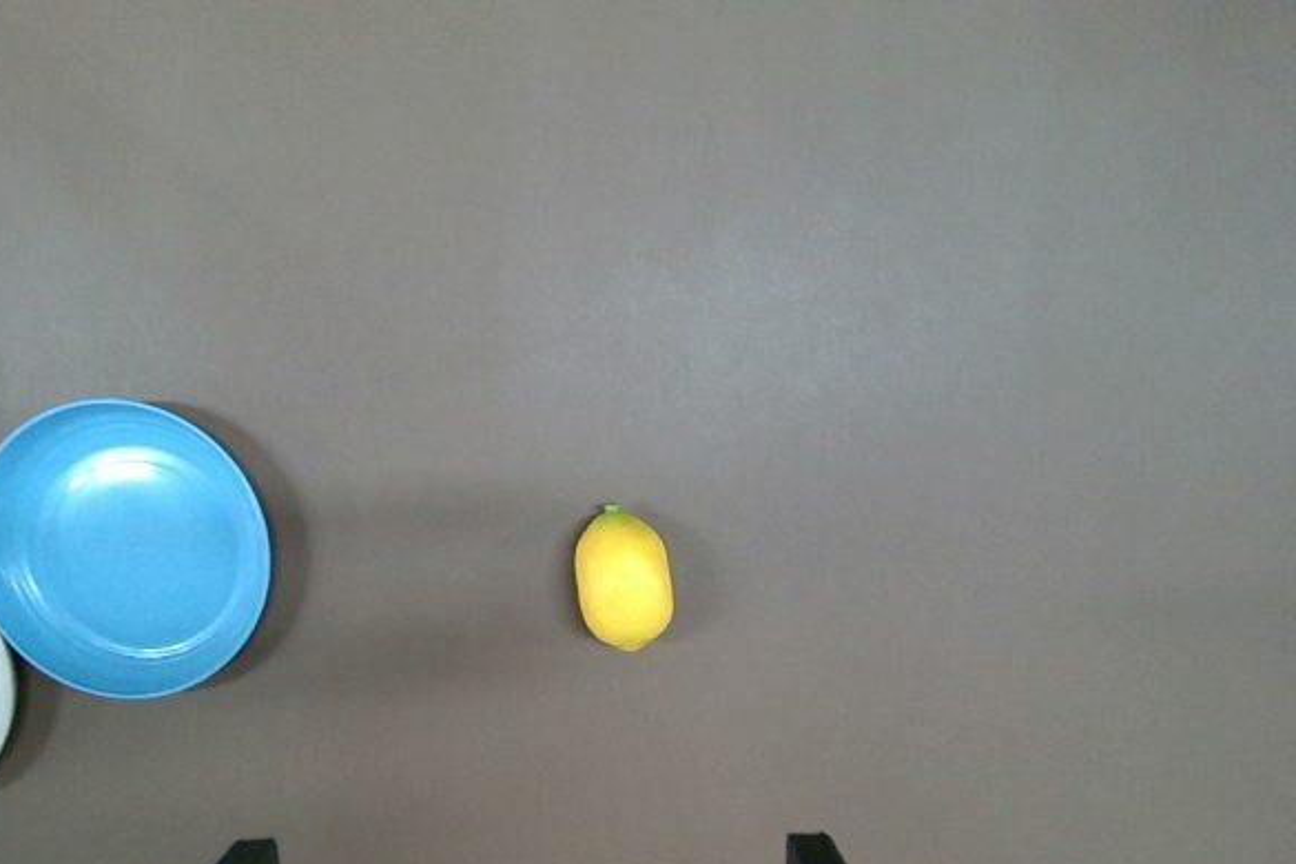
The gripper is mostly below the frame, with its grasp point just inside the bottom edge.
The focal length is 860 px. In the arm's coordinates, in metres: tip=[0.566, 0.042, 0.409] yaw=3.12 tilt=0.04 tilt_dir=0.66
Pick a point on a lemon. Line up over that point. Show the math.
Lemon: at (623, 570)
Where the gripper would land: (589, 545)
Error right in the picture ~ 0.020 m
Error up in the picture ~ -0.013 m
Picture right, in the arm's axes = (cos(yaw), sin(yaw)) = (cos(3.12), sin(3.12)) = (-1.000, 0.022)
Picture up, in the arm's axes = (-sin(yaw), cos(yaw)) = (-0.022, -1.000)
Move = error right * picture right + error up * picture up = 0.020 * (-1.000, 0.022) + (-0.013) * (-0.022, -1.000) = (-0.020, 0.013) m
Goal = tip + move = (0.566, 0.042) + (-0.020, 0.013) = (0.546, 0.055) m
Length of the move = sqrt((-0.020)**2 + 0.013**2) = 0.024 m
Already lined up (within 0.02 m)? 0.024 >= 0.02, so no
